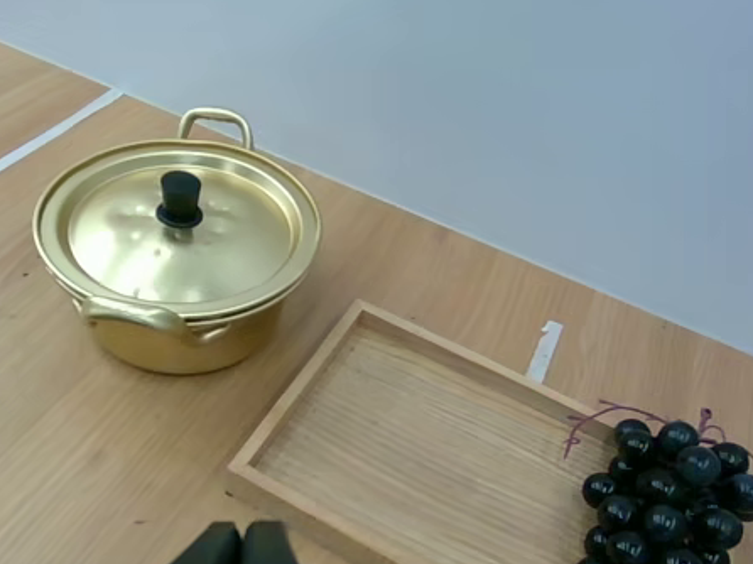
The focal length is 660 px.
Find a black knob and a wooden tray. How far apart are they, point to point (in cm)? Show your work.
Black knob: at (178, 210), depth ≈ 38.1 cm
Wooden tray: at (411, 455), depth ≈ 38.7 cm
Offset across the image ≈ 19.8 cm
Depth offset = 38.7 - 38.1 = 0.6 cm
Total distance = √(offset across the image² + depth offset²) = √(19.8² + 0.6²) = 19.8 cm
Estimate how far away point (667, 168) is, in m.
0.439
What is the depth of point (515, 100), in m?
0.456
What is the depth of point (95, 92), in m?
0.613
